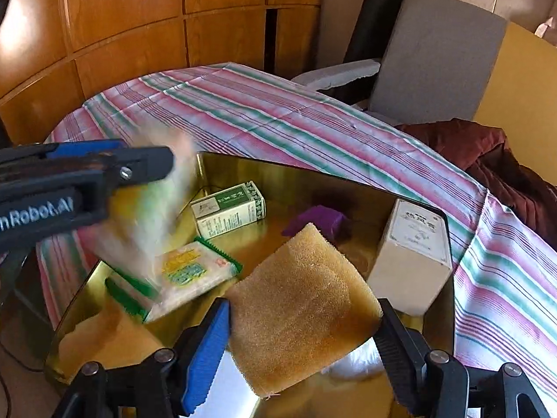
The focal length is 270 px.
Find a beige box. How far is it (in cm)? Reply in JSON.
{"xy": [416, 258], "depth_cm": 16.3}
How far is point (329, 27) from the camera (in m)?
1.079
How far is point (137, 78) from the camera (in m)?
0.577
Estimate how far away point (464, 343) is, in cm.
20.7
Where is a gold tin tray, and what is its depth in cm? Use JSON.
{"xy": [433, 335], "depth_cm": 17.8}
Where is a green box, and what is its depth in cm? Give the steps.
Position in the image: (230, 209)
Edge pixels: (196, 223), (262, 196)
Size in the image = √((262 − 196)² + (223 − 196)²) = 71 px
True size ≈ 6.9 cm
Depth = focal length × true size / size in the image = 270 × 6.9 / 71 = 26.2 cm
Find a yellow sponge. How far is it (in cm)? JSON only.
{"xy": [101, 336], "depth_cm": 13.2}
